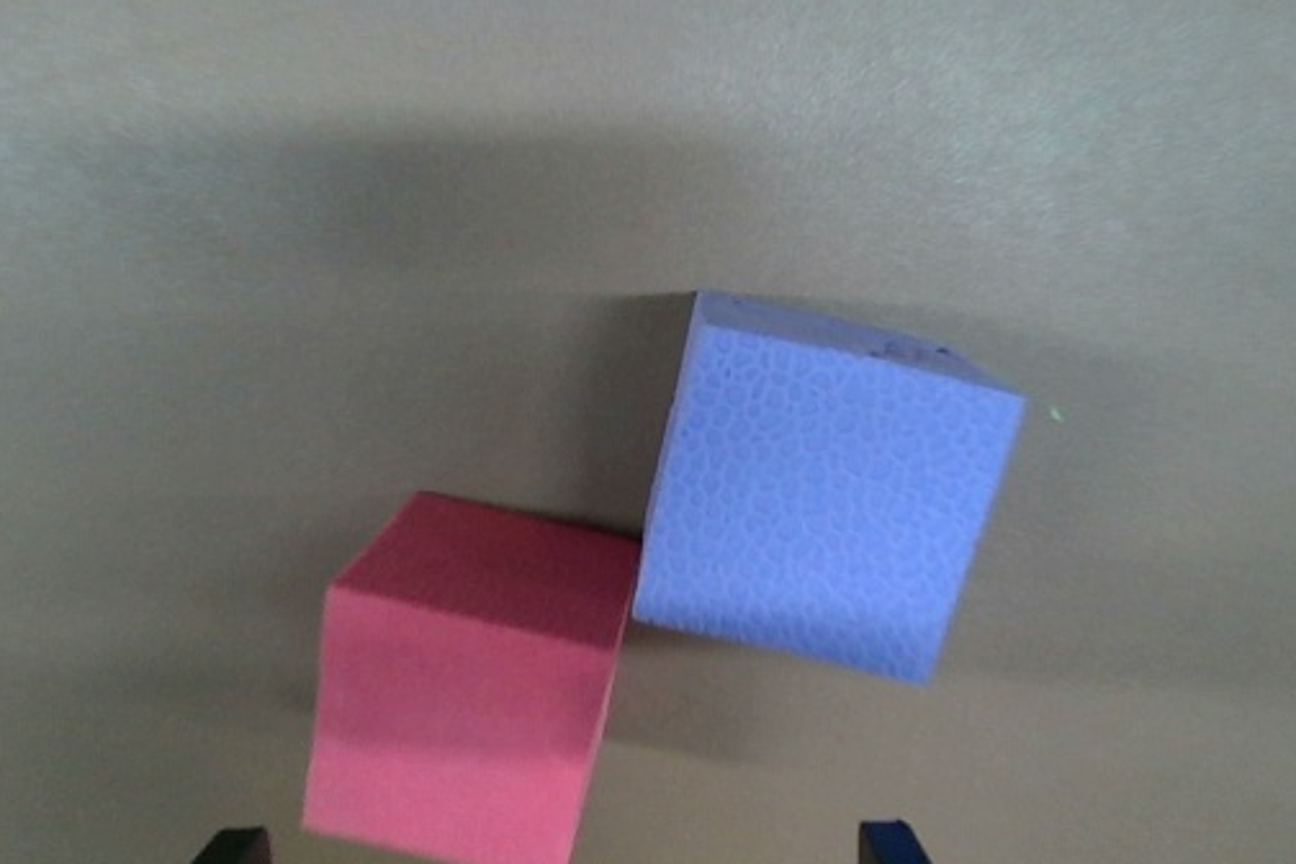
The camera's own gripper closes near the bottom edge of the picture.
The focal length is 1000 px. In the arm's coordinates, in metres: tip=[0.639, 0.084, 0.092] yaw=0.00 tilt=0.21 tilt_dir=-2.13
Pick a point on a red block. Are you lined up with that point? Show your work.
Red block: at (469, 690)
Spot straight below the gripper: (598, 719)
Offset right in the image ≈ -0.026 m
Offset up in the image ≈ 0.005 m
Image right, in the arm's axes = (cos(yaw), sin(yaw)) = (cos(0.00), sin(0.00)) = (1.000, 0.000)
Image up, in the arm's axes = (-sin(yaw), cos(yaw)) = (0.000, 1.000)
Move = offset right × image right + offset up × image up = -0.026 × (1.000, 0.000) + 0.005 × (0.000, 1.000) = (-0.026, 0.005) m
New position = tip + move = (0.639, 0.084) + (-0.026, 0.005) = (0.613, 0.089) m
Distance to move = √((-0.026)² + 0.005²) = 0.026 m
Lined up (within 0.02 m)? 0.026 ≥ 0.02, so no
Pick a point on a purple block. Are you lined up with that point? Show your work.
Purple block: at (826, 487)
Spot straight below the gripper: (598, 719)
Offset right in the image ≈ 0.043 m
Offset up in the image ≈ 0.050 m
Image right, in the arm's axes = (cos(yaw), sin(yaw)) = (cos(0.00), sin(0.00)) = (1.000, 0.000)
Image up, in the arm's axes = (-sin(yaw), cos(yaw)) = (0.000, 1.000)
Move = offset right × image right + offset up × image up = 0.043 × (1.000, 0.000) + 0.050 × (0.000, 1.000) = (0.043, 0.050) m
New position = tip + move = (0.639, 0.084) + (0.043, 0.050) = (0.682, 0.134) m
Distance to move = √(0.043² + 0.050²) = 0.066 m
Lined up (within 0.02 m)? 0.066 ≥ 0.02, so no
